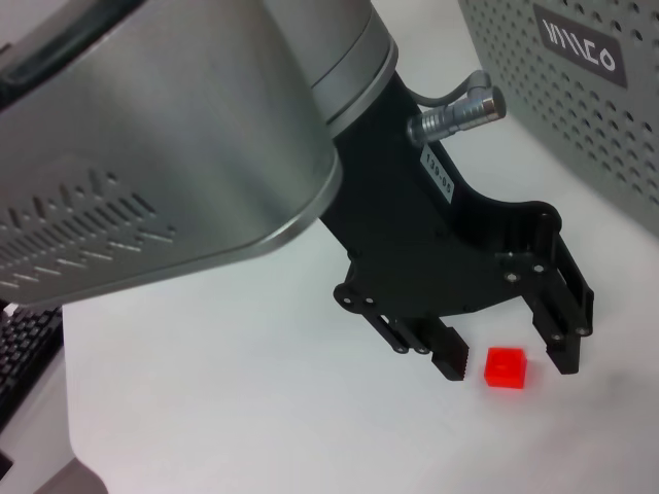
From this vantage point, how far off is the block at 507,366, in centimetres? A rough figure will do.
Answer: Close to 28 cm.
